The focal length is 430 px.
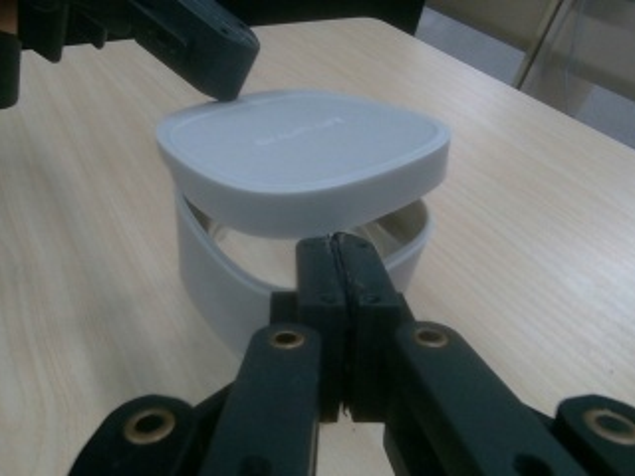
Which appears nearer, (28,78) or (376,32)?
(28,78)

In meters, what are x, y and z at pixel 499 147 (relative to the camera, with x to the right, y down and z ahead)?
(0.164, -0.082, 0.400)

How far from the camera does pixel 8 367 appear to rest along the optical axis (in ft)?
0.602

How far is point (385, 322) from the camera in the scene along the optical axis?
0.076m

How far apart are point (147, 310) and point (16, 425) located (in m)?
0.072

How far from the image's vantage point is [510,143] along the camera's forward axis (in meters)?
0.410

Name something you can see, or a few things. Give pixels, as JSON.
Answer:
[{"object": "clear plastic container", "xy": [213, 272]}]

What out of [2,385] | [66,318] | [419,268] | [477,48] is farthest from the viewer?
[477,48]

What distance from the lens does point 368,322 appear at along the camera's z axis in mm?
75

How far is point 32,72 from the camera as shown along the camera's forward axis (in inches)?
14.65

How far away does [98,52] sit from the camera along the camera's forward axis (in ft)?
1.371

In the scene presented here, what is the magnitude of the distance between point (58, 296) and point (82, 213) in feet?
0.215

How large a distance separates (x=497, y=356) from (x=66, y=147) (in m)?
0.313

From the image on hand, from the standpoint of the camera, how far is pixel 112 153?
0.305 metres

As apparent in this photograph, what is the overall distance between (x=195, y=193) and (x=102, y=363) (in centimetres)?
11.9

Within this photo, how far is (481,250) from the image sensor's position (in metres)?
0.293

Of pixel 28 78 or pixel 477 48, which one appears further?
pixel 477 48

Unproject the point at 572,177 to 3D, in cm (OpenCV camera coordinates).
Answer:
(21.8, -5.2, 38.1)
